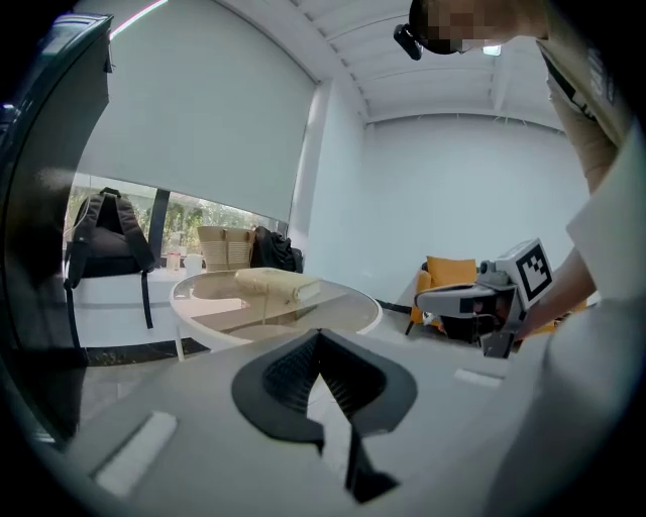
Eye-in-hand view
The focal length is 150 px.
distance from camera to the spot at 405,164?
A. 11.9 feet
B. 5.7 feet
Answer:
B.
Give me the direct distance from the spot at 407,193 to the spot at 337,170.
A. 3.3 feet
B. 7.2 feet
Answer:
A.
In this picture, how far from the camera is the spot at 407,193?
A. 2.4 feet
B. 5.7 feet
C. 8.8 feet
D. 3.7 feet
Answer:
B.
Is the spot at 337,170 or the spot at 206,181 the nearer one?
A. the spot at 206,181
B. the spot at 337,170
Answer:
A.
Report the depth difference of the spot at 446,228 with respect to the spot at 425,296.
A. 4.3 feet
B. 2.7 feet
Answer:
A.
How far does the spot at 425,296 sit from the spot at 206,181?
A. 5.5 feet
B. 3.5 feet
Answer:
B.
